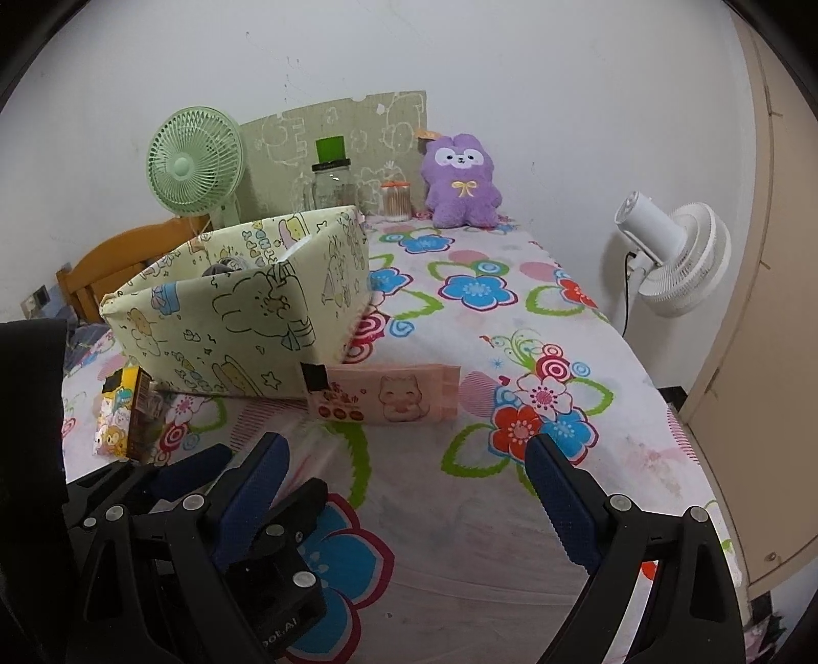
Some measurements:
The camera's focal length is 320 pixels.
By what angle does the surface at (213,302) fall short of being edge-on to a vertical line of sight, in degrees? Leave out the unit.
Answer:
6
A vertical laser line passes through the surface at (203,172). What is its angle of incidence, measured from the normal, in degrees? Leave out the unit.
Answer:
80
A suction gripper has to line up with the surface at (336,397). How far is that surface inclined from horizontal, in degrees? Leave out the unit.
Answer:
84
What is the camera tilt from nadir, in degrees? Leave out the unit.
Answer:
57
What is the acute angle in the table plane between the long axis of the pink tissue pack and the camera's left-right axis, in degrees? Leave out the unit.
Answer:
4
